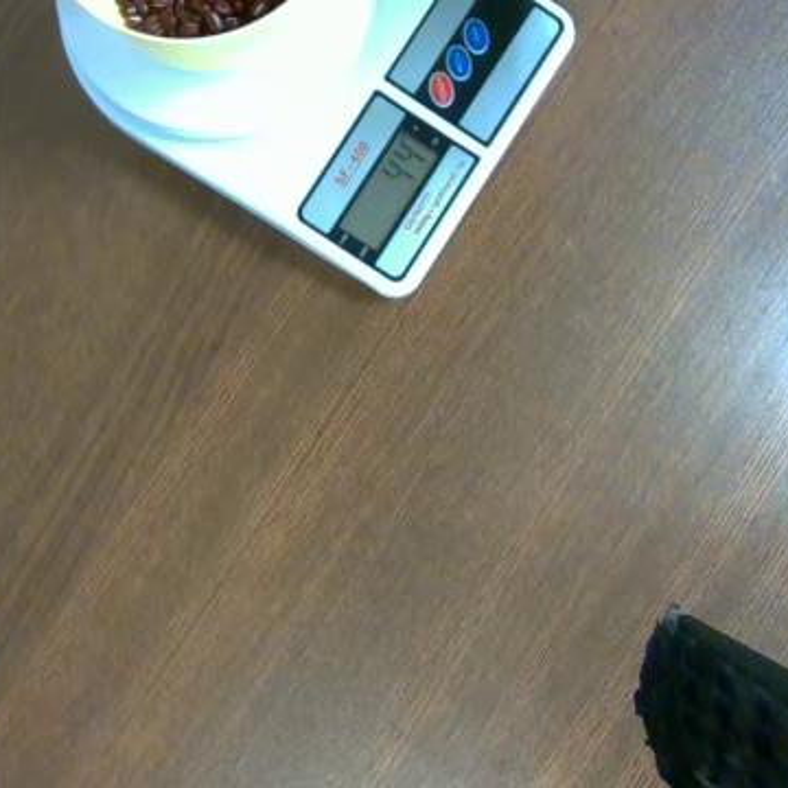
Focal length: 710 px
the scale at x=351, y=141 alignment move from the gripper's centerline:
Right by 1.2 cm, up by 3.5 cm
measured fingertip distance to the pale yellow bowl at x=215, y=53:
24.8 cm
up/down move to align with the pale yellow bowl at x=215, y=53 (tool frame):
Up by 7.0 cm
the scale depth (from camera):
31.5 cm
